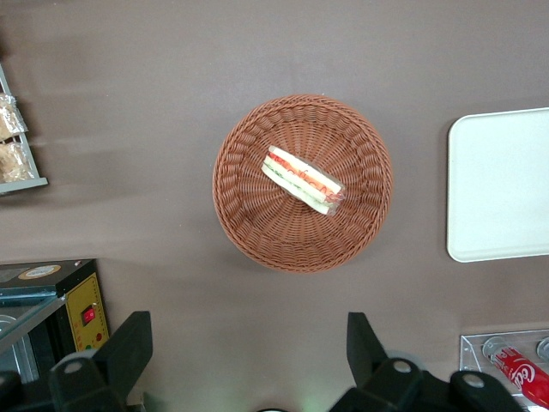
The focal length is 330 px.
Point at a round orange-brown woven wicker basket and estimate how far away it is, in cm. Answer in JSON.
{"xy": [250, 226], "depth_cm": 59.7}
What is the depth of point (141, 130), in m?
0.578
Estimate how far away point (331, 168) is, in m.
0.569
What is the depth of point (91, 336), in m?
0.584
